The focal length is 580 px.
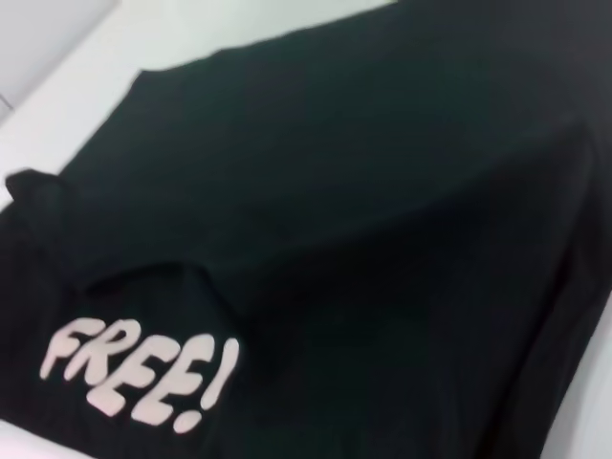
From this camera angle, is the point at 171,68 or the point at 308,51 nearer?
the point at 308,51

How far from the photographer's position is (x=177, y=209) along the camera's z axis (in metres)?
0.482

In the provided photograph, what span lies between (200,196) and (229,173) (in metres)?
0.031

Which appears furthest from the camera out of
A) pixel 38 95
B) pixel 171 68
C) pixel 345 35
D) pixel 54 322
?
pixel 38 95

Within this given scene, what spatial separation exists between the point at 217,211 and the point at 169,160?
116 millimetres

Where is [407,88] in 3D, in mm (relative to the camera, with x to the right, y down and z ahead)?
(75, -112, 456)

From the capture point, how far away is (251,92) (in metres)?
0.564

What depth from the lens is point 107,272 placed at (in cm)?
45.5

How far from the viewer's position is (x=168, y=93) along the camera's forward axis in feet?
2.125

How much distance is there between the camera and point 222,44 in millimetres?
665

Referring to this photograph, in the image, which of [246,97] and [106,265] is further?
[246,97]

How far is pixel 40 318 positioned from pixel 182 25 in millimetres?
473

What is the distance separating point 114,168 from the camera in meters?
0.578

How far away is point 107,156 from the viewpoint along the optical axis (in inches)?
23.77

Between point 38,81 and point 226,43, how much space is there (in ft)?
1.405

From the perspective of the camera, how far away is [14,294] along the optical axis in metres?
0.497

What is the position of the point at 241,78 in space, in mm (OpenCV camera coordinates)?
(-72, -156, 594)

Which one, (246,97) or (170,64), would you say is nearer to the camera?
(246,97)

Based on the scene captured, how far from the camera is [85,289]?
0.455m

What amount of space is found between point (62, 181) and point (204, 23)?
0.934 ft

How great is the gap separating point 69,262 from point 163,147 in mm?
145

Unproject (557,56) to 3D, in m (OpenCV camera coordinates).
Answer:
(0.166, -0.118, 0.396)

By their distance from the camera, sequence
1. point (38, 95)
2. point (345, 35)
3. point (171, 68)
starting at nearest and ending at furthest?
point (345, 35), point (171, 68), point (38, 95)
